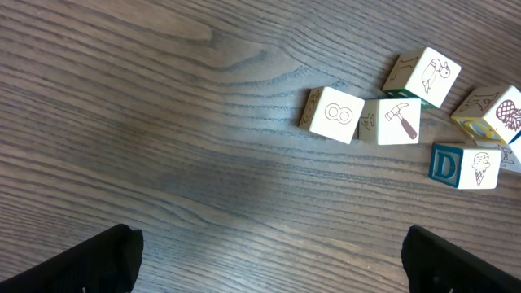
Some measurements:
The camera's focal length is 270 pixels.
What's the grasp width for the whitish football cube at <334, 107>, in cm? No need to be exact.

4

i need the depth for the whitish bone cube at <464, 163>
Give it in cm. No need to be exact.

19

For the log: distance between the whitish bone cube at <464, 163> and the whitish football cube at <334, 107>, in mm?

107

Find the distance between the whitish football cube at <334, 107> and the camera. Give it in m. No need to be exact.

0.17

